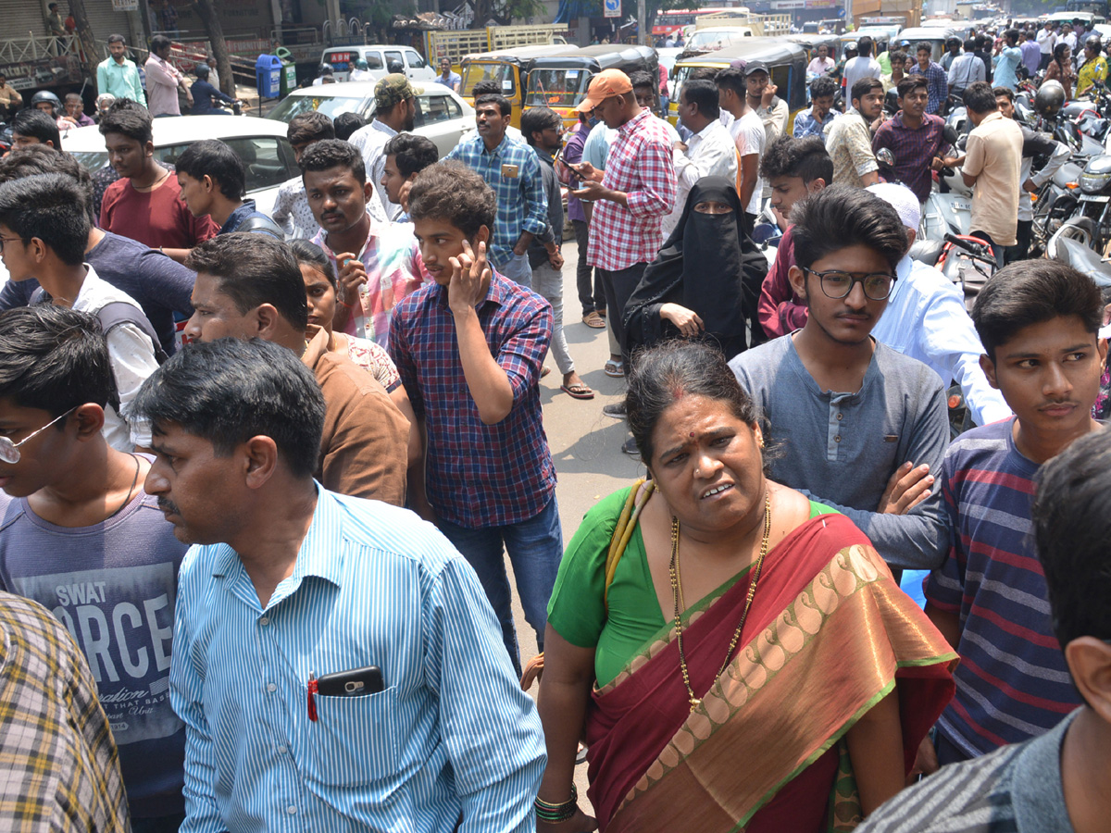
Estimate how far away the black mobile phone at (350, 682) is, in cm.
143.8
